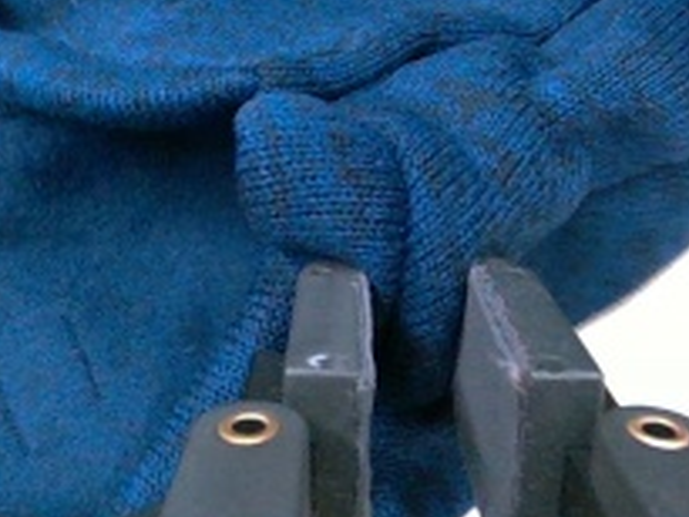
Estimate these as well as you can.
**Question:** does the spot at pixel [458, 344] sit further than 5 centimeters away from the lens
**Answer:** yes

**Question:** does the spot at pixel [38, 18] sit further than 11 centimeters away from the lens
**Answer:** yes

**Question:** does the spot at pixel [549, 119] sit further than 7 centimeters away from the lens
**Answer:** yes

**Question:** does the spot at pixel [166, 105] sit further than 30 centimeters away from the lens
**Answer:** no

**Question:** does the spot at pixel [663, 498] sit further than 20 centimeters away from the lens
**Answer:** no

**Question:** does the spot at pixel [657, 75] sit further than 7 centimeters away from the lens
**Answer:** yes

